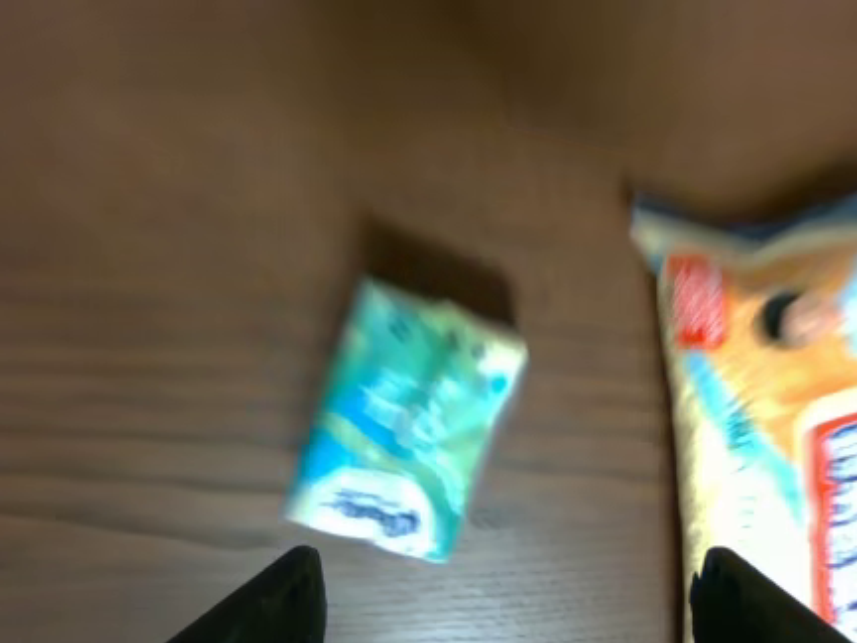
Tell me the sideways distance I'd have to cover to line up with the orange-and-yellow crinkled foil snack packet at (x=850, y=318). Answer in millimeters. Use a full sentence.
The arm's lateral step to align the jaws with the orange-and-yellow crinkled foil snack packet at (x=850, y=318) is 100 mm right.
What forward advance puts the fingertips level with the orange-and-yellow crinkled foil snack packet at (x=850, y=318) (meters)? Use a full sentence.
Along the gripper's pointing direction, the orange-and-yellow crinkled foil snack packet at (x=850, y=318) lies ahead of the fingertips by 0.101 m.
